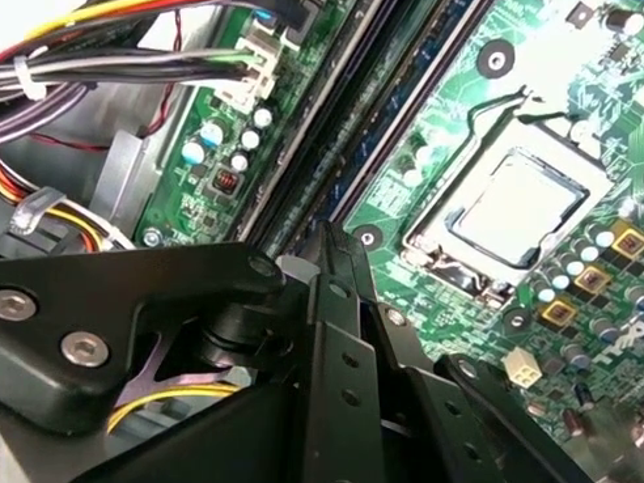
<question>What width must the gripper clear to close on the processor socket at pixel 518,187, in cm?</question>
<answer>7.1 cm</answer>
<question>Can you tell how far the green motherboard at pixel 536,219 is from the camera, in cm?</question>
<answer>18.8 cm</answer>
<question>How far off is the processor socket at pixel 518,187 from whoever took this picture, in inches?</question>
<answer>7.2 in</answer>
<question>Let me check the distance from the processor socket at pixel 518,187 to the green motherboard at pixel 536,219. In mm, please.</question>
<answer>15 mm</answer>
